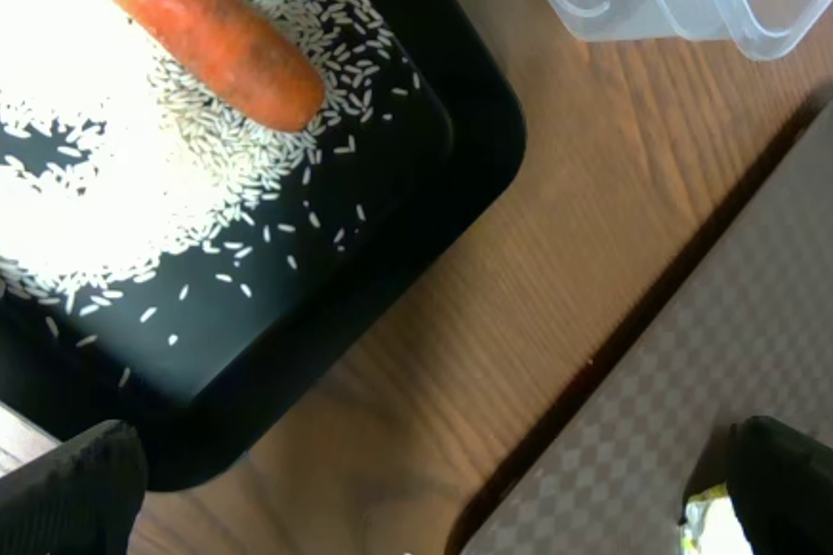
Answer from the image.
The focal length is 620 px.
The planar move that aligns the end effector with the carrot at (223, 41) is 6.5cm left and 4.2cm up.
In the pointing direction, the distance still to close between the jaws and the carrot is 12.6cm.
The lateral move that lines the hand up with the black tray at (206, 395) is 8.6cm left.
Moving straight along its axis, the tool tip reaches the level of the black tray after 11.0cm.
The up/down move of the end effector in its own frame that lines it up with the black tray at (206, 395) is 8.4cm down.
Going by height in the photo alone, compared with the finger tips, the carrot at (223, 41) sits higher.
